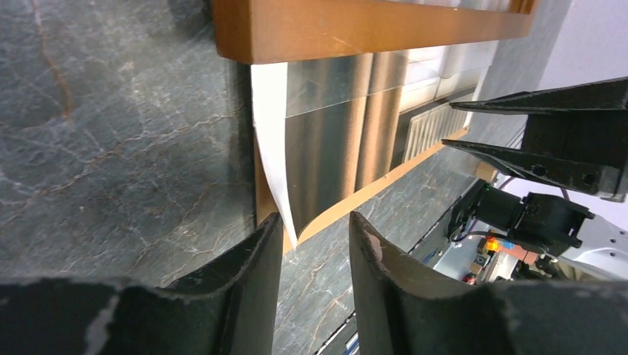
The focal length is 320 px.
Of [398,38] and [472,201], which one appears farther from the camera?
[472,201]

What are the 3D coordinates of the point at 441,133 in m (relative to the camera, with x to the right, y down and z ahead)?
(0.117, -0.043, 0.307)

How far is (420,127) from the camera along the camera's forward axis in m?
0.264

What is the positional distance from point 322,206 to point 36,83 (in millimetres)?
143

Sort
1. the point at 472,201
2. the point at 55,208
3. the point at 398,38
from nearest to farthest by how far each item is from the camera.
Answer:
the point at 55,208
the point at 398,38
the point at 472,201

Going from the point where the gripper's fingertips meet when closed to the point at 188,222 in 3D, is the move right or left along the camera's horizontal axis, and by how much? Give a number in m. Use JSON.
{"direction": "left", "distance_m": 0.052}

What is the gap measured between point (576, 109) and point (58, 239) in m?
0.293

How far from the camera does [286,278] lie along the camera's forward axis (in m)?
0.206

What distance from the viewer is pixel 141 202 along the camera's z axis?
0.113 metres

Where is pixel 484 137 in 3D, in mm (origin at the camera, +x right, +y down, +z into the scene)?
(240, -60, 462)

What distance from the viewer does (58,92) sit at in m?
0.084

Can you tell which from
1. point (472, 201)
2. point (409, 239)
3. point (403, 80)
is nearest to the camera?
point (403, 80)

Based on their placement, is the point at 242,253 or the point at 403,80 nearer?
the point at 242,253

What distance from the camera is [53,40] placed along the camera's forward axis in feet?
0.261

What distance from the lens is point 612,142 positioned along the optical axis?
0.698ft

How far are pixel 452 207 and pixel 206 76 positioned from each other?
44.2 centimetres

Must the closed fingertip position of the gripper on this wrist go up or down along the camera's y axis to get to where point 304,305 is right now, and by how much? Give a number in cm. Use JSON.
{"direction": "down", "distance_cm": 7.7}

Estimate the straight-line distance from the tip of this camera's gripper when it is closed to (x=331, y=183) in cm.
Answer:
4.7

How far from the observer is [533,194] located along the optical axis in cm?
49.7

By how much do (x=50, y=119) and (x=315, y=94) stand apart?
100mm

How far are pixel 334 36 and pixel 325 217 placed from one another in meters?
0.119

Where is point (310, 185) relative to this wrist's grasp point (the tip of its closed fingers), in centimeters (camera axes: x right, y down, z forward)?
(-0.3, -1.5, 2.9)

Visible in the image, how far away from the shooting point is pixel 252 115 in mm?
135

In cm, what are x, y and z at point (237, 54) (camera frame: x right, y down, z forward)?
(-2.4, -3.7, 9.6)

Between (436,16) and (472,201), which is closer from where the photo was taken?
(436,16)

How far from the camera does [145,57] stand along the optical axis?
96mm
